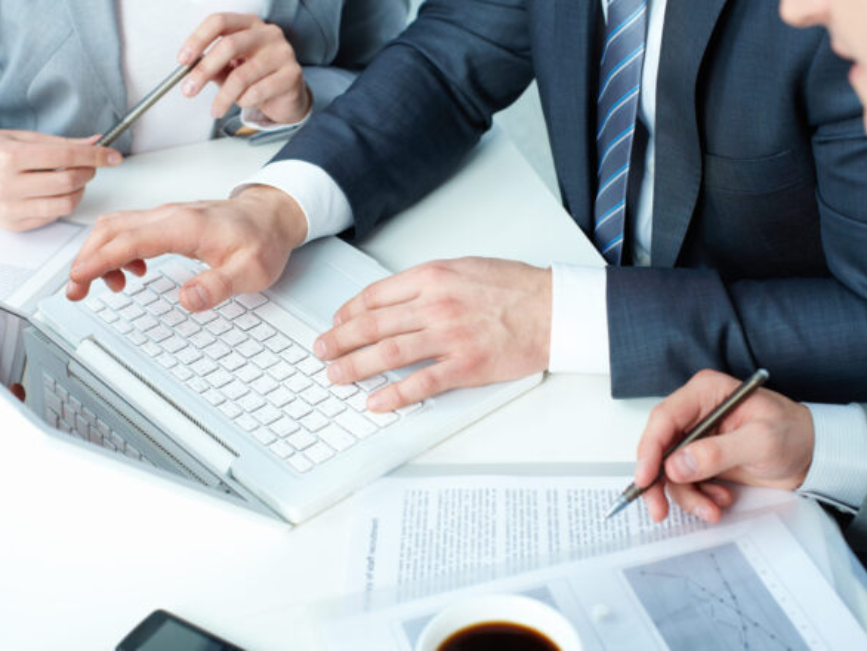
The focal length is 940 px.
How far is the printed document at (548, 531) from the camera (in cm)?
69.2
